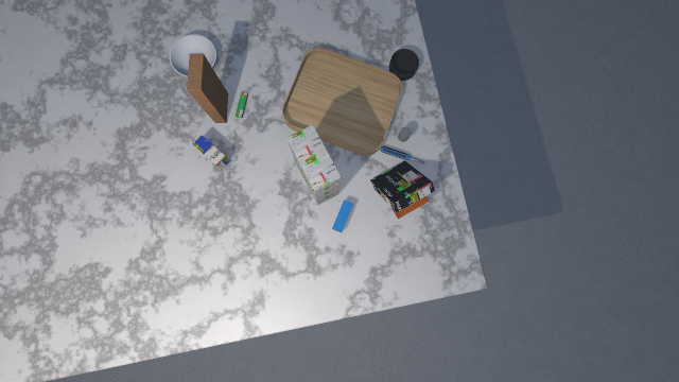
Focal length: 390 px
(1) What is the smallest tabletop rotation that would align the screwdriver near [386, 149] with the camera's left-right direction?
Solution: about 19 degrees
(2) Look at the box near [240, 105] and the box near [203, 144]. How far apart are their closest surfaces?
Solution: about 8.4 centimeters
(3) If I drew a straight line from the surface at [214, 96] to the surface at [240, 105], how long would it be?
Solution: about 9.7 centimeters
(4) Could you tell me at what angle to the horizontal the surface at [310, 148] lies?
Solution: about 0 degrees
